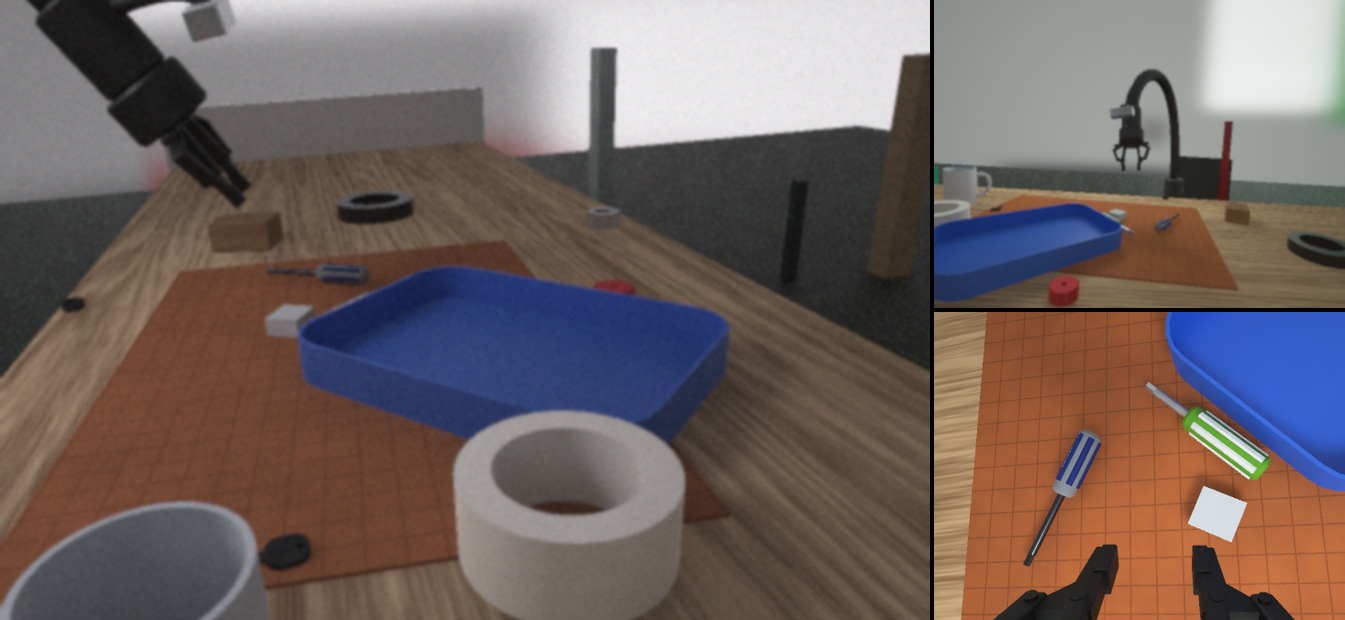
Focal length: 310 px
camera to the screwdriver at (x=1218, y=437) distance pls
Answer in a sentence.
The distance from the camera to the screwdriver at (x=1218, y=437) comes out to 24.1 cm.
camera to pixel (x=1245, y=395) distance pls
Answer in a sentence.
The distance from the camera to pixel (x=1245, y=395) comes out to 26.4 cm.
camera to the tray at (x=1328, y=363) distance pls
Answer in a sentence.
The distance from the camera to the tray at (x=1328, y=363) comes out to 25.2 cm.
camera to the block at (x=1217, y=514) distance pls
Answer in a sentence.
The distance from the camera to the block at (x=1217, y=514) comes out to 23.2 cm.
